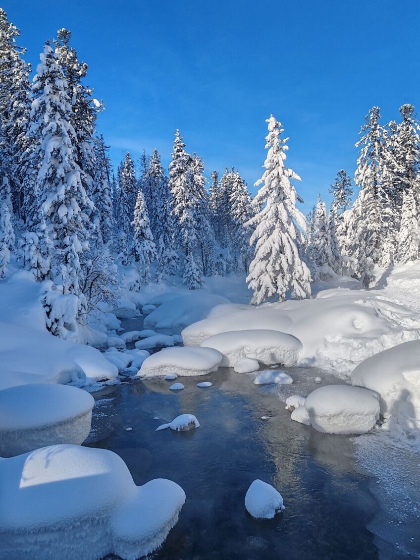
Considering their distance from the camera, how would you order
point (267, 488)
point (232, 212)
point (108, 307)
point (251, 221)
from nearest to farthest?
point (267, 488)
point (251, 221)
point (108, 307)
point (232, 212)

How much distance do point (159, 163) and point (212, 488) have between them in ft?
162

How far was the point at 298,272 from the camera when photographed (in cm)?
2194

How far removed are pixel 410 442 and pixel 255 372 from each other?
21.2 feet

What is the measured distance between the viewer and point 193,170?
1650 inches

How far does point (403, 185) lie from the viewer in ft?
112

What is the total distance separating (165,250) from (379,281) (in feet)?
82.6

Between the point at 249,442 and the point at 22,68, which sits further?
the point at 22,68

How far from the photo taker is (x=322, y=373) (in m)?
13.0

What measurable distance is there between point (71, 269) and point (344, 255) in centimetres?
3425

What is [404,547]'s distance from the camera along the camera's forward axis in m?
5.11

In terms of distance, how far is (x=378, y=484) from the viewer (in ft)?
21.5

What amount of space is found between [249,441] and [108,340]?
1275 centimetres

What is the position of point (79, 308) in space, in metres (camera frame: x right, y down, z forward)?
(-6.96, 1.53, 17.44)

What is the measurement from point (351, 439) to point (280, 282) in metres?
14.6

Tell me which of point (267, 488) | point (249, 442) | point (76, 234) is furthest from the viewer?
point (76, 234)

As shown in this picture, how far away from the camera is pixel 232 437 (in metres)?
8.55

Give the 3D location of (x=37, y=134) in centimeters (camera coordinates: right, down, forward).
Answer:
(-914, -775, 1730)

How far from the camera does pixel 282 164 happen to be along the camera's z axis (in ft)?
71.6

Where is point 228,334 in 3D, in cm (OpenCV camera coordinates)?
(89, 263, 1567)

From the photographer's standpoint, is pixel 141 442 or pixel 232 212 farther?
pixel 232 212

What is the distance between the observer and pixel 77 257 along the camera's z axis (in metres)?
16.9

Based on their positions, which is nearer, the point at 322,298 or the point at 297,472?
the point at 297,472
